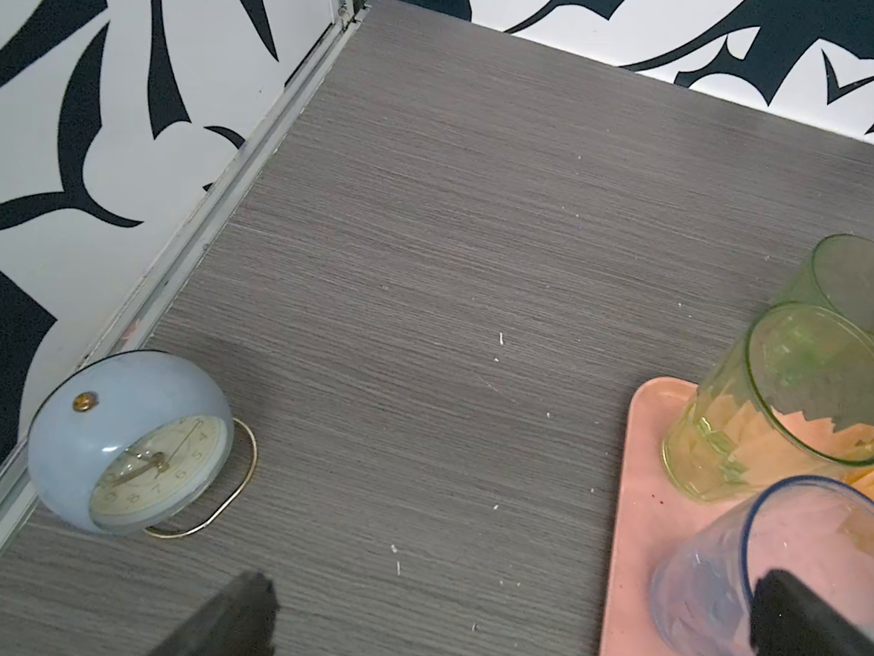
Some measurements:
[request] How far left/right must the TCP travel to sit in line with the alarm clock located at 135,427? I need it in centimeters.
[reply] That's 18.0 cm to the left.
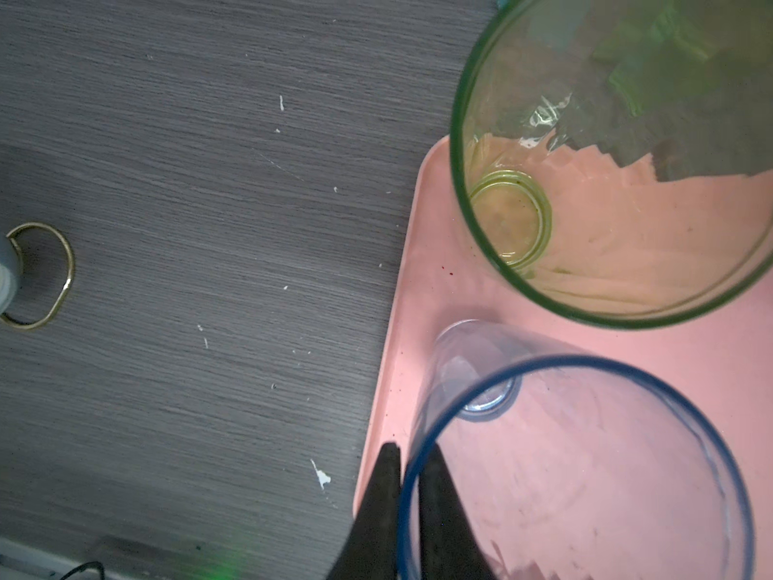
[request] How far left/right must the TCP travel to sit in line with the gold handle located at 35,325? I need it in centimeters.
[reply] That's 27.0 cm to the left.
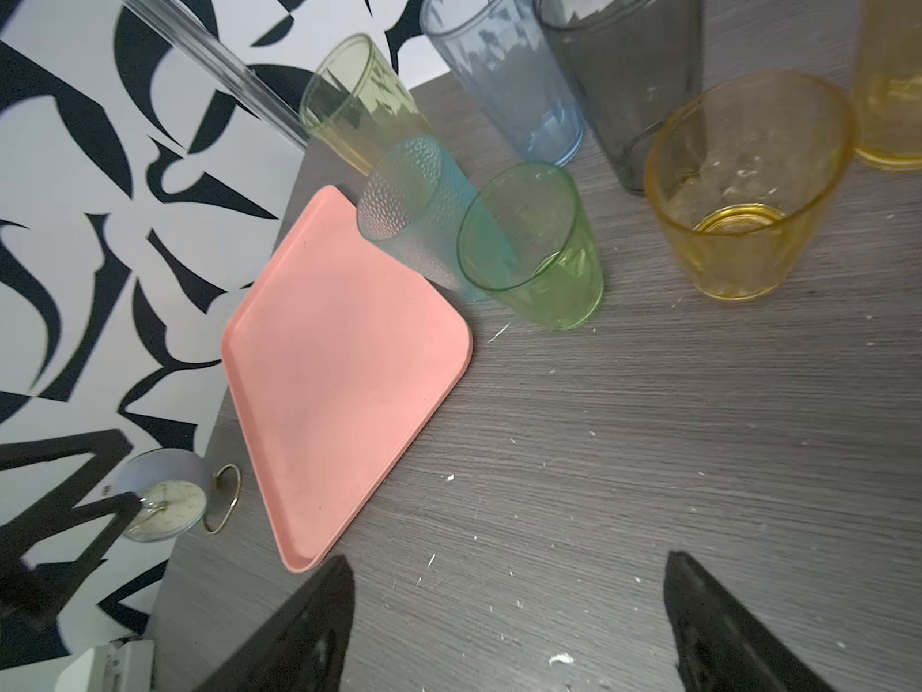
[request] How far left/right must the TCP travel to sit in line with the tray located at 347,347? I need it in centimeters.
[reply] That's 17.4 cm to the left.
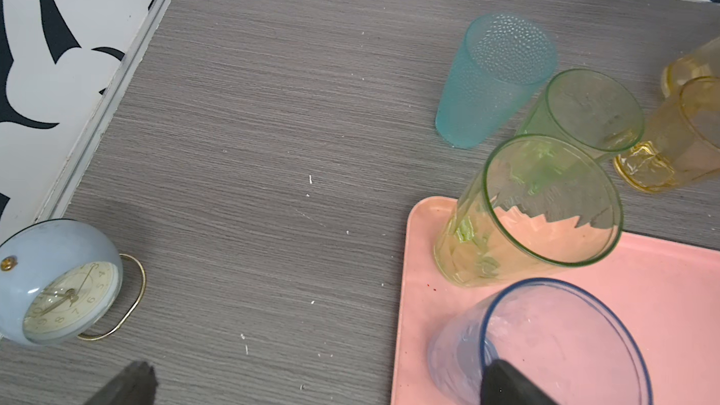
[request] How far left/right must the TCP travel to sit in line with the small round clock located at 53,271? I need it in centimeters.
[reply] That's 18.3 cm to the left.
